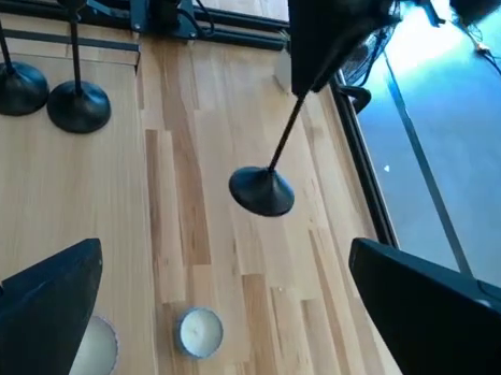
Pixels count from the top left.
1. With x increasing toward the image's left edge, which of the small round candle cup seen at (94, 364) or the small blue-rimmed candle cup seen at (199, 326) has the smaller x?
The small blue-rimmed candle cup
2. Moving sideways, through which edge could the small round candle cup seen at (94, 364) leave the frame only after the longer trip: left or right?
Right
